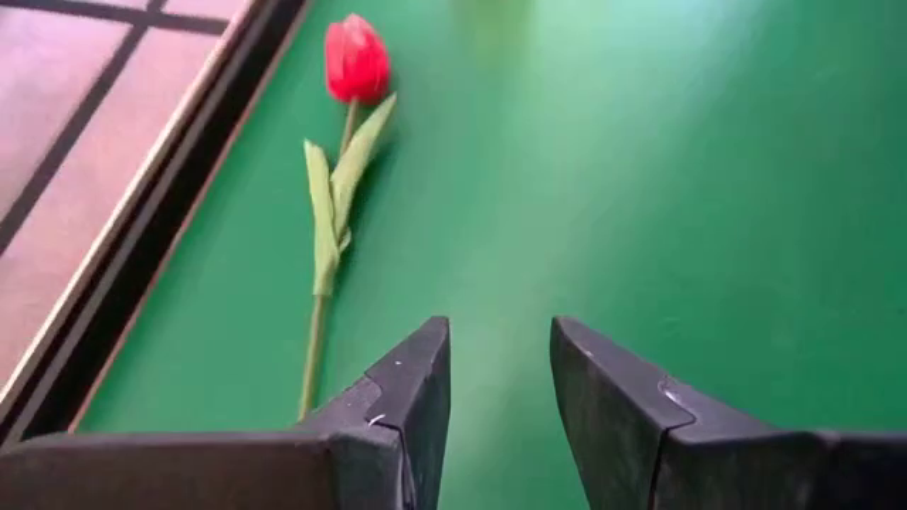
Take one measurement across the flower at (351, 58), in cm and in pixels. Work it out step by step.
Actual size ≈ 3.4 cm
Edge pixels: (326, 58), (389, 58)
Size in pixels = 389 - 326 = 63 px
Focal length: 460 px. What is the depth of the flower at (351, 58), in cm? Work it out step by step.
Distance = focal length · actual size / size in pixels = 460 · 3.4 / 63 = 24.8 cm
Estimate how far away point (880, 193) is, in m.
0.21
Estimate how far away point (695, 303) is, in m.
0.20
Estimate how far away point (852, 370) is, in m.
0.18
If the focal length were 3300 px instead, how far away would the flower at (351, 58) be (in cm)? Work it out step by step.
Distance = focal length · actual size / size in pixels = 3300 · 3.4 / 63 = 178.1 cm
